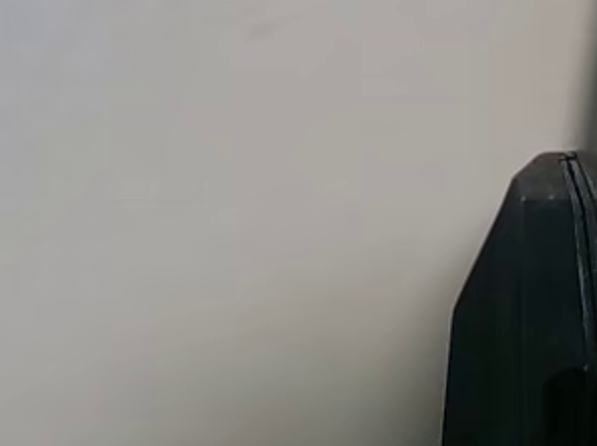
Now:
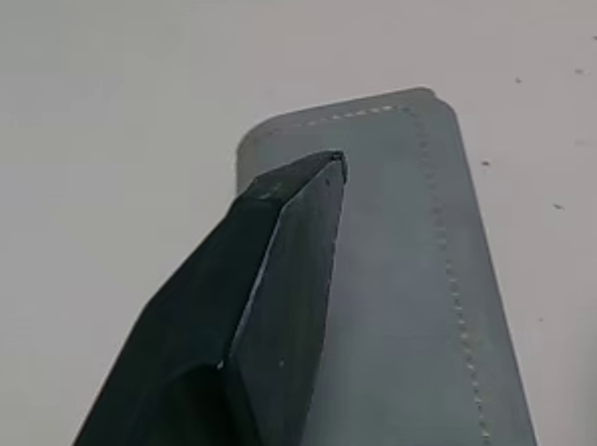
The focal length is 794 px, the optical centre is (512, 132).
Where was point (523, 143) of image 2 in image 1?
out of view
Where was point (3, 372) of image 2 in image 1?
out of view
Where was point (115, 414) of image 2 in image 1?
on the gripper
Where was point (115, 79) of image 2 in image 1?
out of view
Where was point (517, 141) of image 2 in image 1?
out of view
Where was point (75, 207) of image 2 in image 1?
out of view
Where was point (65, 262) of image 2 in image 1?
out of view
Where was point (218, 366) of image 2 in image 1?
on the gripper
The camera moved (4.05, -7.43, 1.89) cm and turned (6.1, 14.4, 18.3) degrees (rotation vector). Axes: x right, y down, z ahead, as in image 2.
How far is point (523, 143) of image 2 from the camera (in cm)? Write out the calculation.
Match in image 1: out of view, so can't triangulate
Estimated depth: about 22.4 cm
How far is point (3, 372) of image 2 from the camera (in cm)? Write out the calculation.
Match in image 1: out of view, so can't triangulate
Estimated depth: about 18.7 cm
